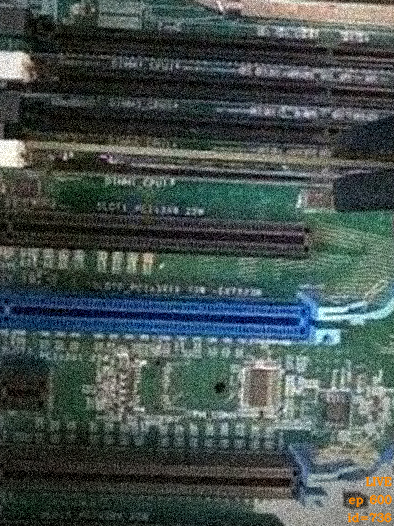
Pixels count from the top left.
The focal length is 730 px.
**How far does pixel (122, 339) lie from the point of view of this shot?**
190 mm

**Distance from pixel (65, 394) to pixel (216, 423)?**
41 mm

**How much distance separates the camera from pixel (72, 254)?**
187 mm

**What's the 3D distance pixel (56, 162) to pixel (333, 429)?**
102 mm

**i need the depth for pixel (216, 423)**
195 mm

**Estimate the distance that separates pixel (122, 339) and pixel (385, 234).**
75 mm

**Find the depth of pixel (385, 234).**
196 mm

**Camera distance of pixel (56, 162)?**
182 mm

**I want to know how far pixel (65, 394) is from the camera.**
189 mm

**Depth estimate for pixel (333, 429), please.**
198 mm

